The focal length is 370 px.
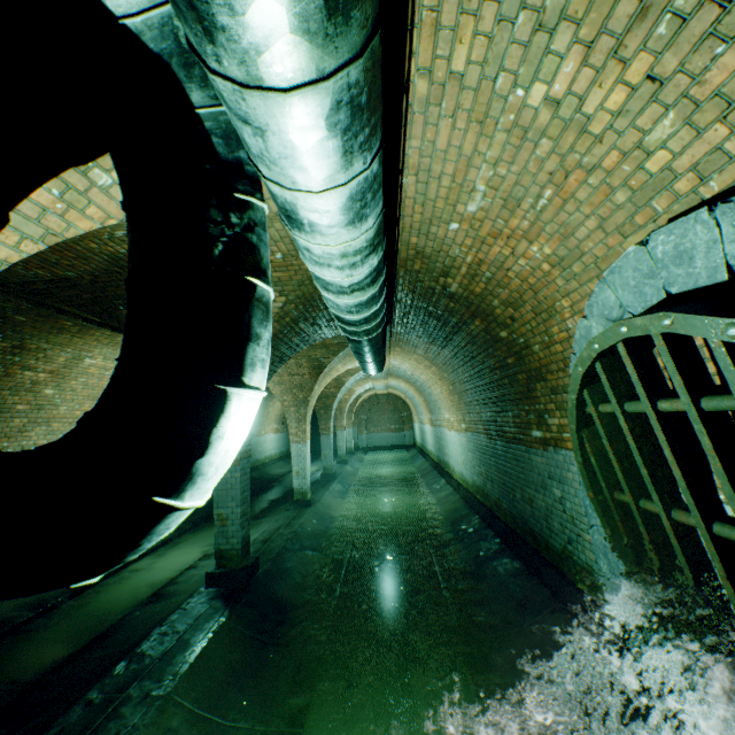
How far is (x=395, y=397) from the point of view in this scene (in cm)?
3056

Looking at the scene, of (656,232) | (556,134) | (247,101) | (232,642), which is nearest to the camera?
(247,101)

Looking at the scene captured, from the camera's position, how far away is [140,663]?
3924 millimetres

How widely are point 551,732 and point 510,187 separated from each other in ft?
14.7

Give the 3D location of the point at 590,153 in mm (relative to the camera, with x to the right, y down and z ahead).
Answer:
(1320, -1266, 2172)

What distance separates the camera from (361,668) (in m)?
4.30

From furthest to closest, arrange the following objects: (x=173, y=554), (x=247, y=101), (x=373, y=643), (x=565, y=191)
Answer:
(x=173, y=554) > (x=373, y=643) > (x=565, y=191) > (x=247, y=101)

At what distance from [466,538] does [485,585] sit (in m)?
2.05

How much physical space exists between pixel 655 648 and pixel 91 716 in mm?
4684

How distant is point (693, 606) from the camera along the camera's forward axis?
249 cm

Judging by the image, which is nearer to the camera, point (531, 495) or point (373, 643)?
point (373, 643)

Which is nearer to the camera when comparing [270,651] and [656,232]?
[656,232]

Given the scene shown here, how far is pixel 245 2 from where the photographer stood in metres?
0.86

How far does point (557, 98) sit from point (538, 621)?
5279 mm

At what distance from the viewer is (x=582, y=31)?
5.49 ft

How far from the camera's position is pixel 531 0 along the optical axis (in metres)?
1.65

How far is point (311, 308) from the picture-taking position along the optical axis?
5.89 metres

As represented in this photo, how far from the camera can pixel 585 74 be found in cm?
183

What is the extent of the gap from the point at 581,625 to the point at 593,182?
4460 mm

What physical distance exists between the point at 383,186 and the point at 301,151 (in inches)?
28.2

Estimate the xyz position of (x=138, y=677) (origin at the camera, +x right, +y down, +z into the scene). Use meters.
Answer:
(-2.31, 3.12, 3.70)

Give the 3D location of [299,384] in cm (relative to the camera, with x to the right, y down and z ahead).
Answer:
(-198, 48, 1065)

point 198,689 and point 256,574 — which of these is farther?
point 256,574
